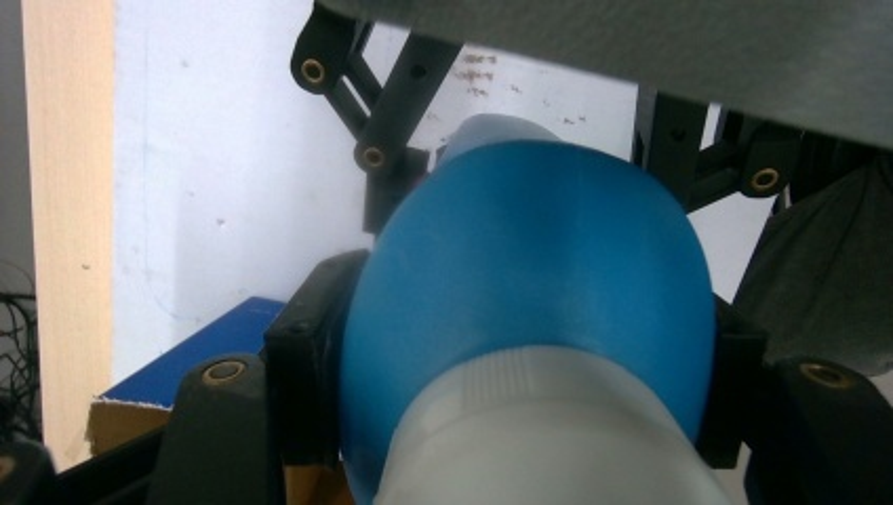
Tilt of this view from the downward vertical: 16 deg
